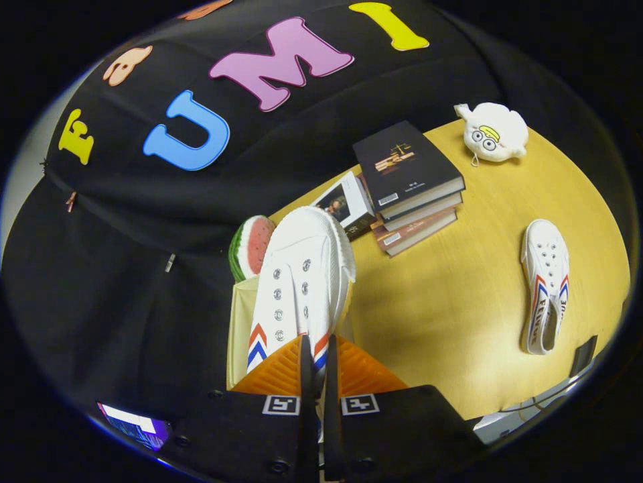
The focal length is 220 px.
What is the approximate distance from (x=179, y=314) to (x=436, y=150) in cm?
130.7

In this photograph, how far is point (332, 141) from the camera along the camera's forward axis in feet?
2.38

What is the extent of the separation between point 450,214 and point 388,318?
10.49 inches

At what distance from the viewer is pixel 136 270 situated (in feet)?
2.79

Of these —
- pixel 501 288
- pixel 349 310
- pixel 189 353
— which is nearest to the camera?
pixel 501 288

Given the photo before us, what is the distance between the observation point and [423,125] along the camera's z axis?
0.66 metres

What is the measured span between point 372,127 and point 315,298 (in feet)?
2.53

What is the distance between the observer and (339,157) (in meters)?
0.79

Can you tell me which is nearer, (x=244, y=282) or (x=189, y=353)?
(x=244, y=282)

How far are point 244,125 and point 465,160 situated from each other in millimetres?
699

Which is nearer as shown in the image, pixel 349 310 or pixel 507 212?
pixel 507 212

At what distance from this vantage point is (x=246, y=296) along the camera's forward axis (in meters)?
0.46

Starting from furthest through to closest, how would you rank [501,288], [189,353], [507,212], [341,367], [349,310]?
[189,353]
[349,310]
[507,212]
[501,288]
[341,367]

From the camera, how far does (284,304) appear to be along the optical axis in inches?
5.80

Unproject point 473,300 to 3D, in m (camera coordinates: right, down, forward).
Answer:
(0.261, 0.113, 0.298)

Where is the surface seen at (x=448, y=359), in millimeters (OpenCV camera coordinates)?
(218, 226, 276)

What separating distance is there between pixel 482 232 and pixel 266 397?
445mm

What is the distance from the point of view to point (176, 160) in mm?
691

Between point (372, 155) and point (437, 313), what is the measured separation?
41.2cm

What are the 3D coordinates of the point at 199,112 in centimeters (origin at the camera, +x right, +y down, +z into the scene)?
(-42.2, -52.3, 54.7)

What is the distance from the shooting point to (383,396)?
61 millimetres

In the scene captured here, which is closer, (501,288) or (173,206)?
(501,288)

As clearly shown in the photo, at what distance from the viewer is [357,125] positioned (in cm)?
67.4
